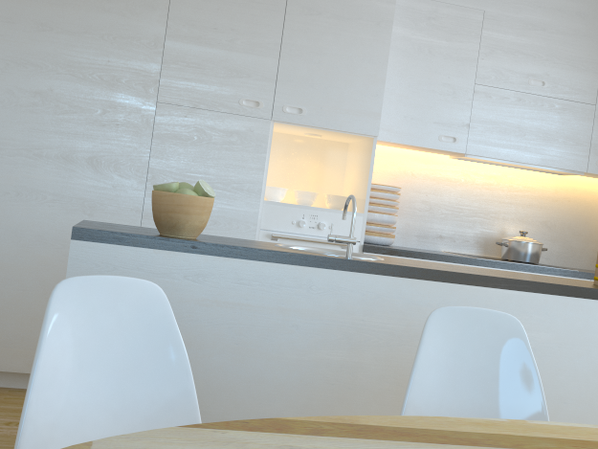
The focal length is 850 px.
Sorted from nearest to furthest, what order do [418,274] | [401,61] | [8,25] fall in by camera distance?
[418,274] → [8,25] → [401,61]

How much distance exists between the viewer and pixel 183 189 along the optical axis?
278cm

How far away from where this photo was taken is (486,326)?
213cm

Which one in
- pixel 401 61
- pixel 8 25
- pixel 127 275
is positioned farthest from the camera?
pixel 401 61

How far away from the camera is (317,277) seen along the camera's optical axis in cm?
276

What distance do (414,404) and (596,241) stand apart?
3.94 m

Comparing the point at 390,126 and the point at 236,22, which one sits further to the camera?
the point at 390,126

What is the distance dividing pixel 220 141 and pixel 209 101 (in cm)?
22

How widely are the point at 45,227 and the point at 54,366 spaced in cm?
279

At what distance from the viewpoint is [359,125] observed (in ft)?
15.1

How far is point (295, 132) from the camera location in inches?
196

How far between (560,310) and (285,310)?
0.98 metres

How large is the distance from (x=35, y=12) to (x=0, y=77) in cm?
36

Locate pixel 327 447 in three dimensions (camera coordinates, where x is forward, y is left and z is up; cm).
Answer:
(131, -4, -35)

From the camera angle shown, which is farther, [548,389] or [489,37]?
[489,37]

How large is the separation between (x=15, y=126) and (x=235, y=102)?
1103 mm

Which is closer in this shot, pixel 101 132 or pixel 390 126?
pixel 101 132

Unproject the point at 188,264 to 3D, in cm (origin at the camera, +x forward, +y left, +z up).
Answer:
(268, 34, -13)

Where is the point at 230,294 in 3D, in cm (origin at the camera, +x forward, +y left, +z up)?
(271, 22, -22)

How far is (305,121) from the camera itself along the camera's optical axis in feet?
15.0

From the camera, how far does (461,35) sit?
492cm

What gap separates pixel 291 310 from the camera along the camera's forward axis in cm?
275

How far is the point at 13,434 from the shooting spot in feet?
11.9
